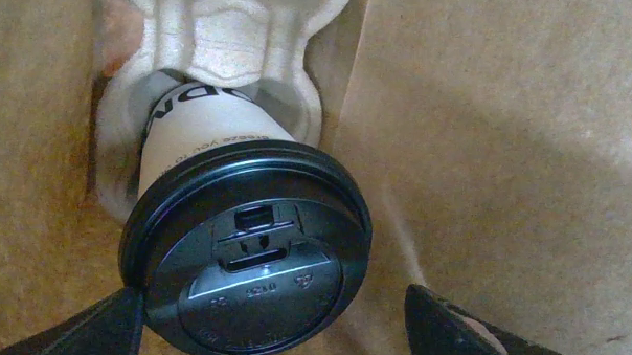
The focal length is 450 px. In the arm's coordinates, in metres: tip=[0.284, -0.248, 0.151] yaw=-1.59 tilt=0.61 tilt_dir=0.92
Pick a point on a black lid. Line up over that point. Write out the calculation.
Black lid: at (244, 244)
Where the gripper would land: (272, 294)
Gap right in the image: about -0.006 m
Gap up in the image: about 0.021 m
Image right, in the arm's axes = (cos(yaw), sin(yaw)) = (cos(-1.59), sin(-1.59)) = (-0.019, -1.000)
Image up, in the arm's axes = (-sin(yaw), cos(yaw)) = (1.000, -0.019)
Move = gap right * image right + gap up * image up = -0.006 * (-0.019, -1.000) + 0.021 * (1.000, -0.019) = (0.021, 0.006) m
New position = tip + move = (0.284, -0.248) + (0.021, 0.006) = (0.305, -0.242) m
Length of the move = sqrt(0.021^2 + 0.006^2) = 0.022 m
Lined up already (within 0.02 m)? 0.022 >= 0.02, so no
